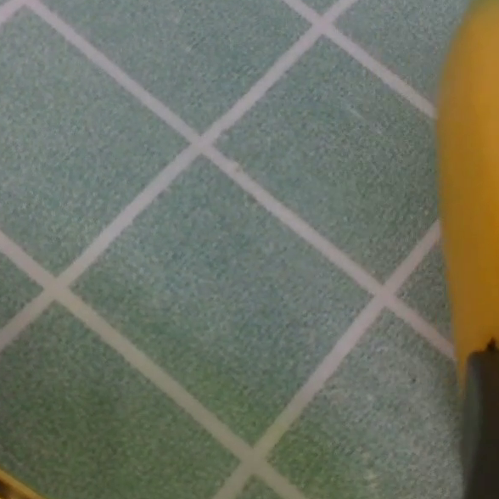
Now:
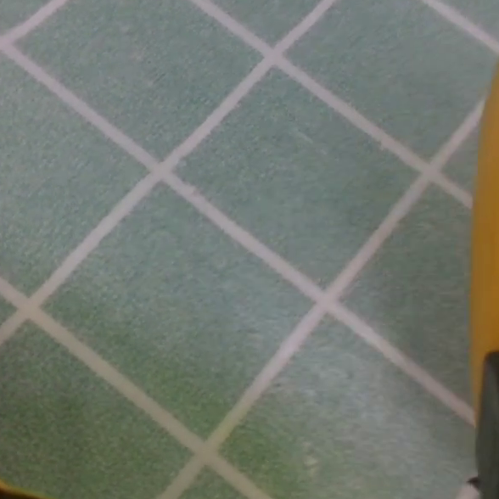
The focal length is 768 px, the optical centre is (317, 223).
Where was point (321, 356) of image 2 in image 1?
[378, 354]
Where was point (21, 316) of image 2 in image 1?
[48, 297]
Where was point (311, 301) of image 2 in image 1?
[368, 295]
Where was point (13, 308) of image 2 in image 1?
[38, 288]
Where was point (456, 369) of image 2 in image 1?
out of view
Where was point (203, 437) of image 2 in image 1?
[250, 442]
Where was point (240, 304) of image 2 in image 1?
[289, 293]
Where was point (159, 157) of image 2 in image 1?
[198, 129]
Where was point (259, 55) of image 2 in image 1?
[306, 23]
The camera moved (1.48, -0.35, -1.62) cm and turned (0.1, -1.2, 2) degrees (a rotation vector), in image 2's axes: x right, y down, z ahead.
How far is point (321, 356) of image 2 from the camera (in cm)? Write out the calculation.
In image 1: (378, 354)
Lens distortion: small
Corrected for the turn = (378, 354) rotated by (-0.1, 1.2, -2) degrees = (399, 353)
Disparity in x = 399 − 321 = 78 px
Pixels from centre = 399 − 317 = 82 px
Depth = (focal length × move right − pixels from centre × move ahead) / disparity = (768 × 1.48 − 82 × (-1.62)) / 78 = (1136.64 − (-132.84)) / 78 = 1269.48 / 78 = 16.3 cm
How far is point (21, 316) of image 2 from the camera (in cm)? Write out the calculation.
In image 1: (48, 297)
Lens distortion: small
Corrected for the turn = (48, 297) rotated by (-0.1, 1.2, -2) degrees = (69, 307)
Disparity in x = 69 − 21 = 48 px
Pixels from centre = 69 − 317 = -248 px
Depth = (focal length × move right − pixels from centre × move ahead) / disparity = (768 × 1.48 − (-248) × (-1.62)) / 48 = (1136.64 − 401.76) / 48 = 734.88 / 48 = 15.3 cm
